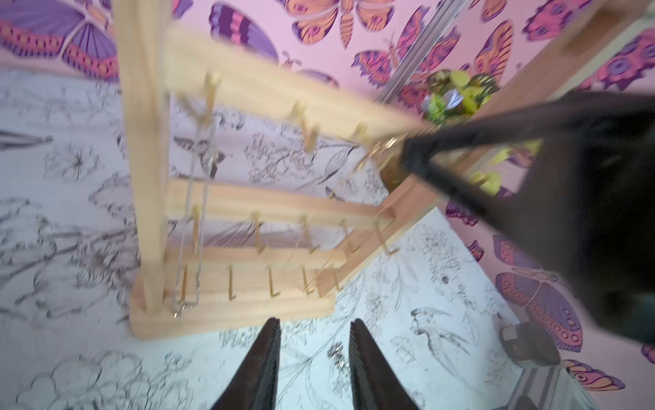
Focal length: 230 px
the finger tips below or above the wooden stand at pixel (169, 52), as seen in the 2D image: below
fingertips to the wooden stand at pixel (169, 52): 12.4 cm
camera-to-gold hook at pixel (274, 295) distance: 29.3 cm
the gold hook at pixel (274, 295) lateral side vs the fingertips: left
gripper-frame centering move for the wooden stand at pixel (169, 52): left 6.1 cm and up 9.7 cm
